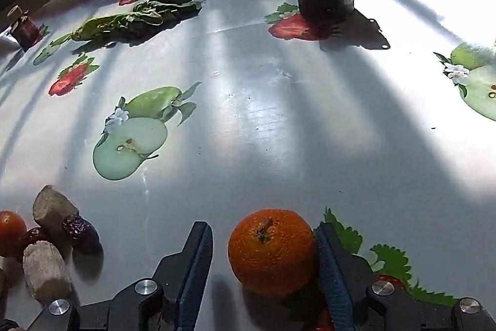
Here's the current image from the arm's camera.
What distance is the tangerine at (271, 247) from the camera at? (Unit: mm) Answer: Approximately 99 mm.
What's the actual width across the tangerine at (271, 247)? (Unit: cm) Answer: Around 3.2 cm, I'd say.
